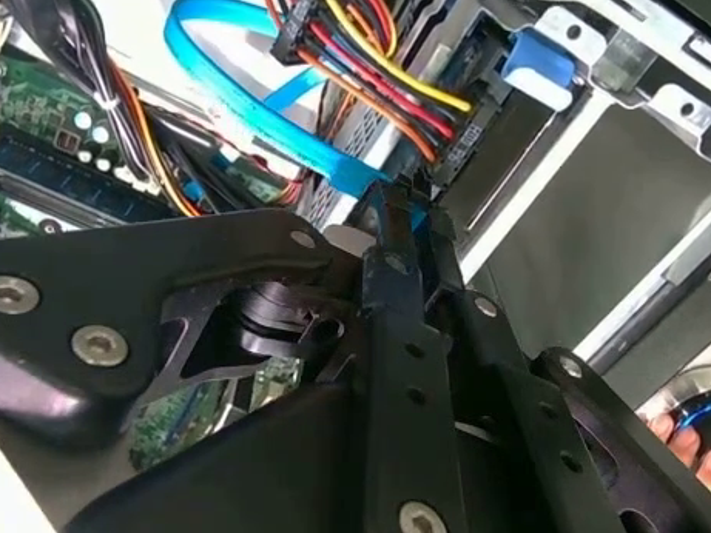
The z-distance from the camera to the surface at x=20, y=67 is 280 millimeters.
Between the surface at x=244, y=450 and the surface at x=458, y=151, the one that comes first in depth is the surface at x=244, y=450.
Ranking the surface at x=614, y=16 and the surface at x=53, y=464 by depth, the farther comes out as the surface at x=614, y=16.
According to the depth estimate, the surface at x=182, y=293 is 86 millimeters from the camera.
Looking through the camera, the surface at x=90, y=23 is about 217 millimeters away.
